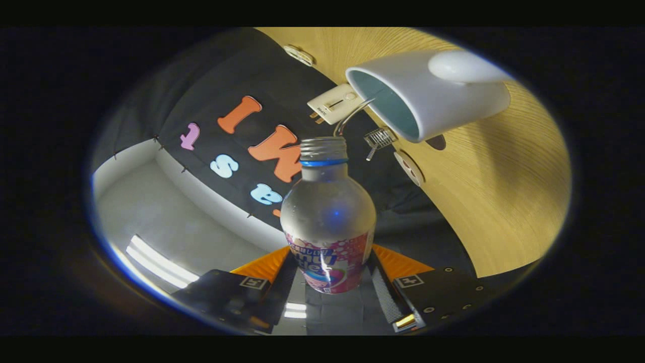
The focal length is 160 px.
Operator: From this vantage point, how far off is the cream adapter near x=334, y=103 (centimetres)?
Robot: 42.0
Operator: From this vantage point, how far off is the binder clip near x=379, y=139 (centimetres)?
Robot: 55.8
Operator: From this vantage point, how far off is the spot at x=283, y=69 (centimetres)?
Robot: 57.8
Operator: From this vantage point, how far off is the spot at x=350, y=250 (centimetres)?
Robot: 9.8
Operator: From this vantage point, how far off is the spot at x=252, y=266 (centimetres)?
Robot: 9.7
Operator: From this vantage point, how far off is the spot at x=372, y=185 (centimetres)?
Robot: 105.1
